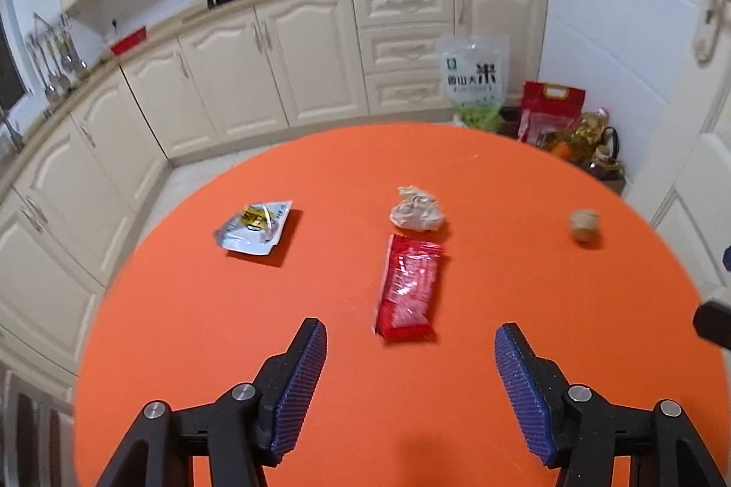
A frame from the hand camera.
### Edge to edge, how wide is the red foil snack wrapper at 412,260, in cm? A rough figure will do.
approx. 3 centimeters

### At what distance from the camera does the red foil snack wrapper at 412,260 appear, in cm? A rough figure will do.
approx. 22 centimeters

